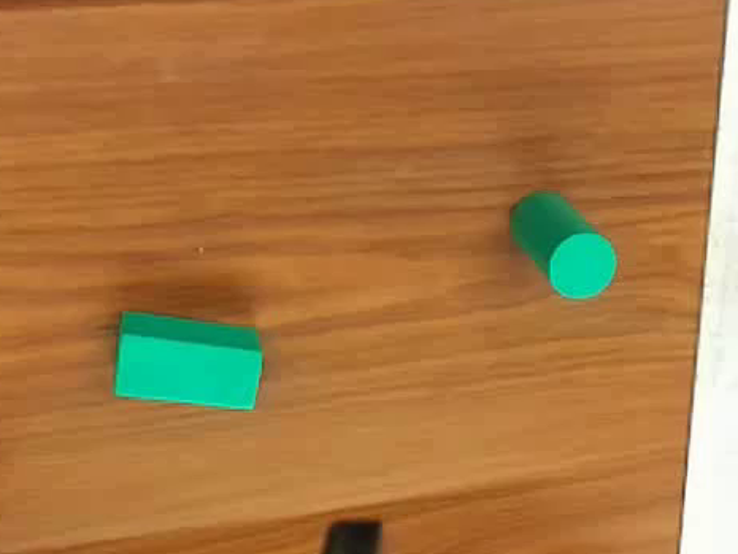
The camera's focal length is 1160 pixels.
To place the green block located at (188, 359) at the green cylinder, which direction across the image would it travel, left or right?
=> Right.
Assess: is the green block located at (188, 359) too wide for a finger spread of 20 mm?
=> Yes.
If the green block located at (188, 359) is your reference, is the green cylinder up or down in this image?
=> Up.
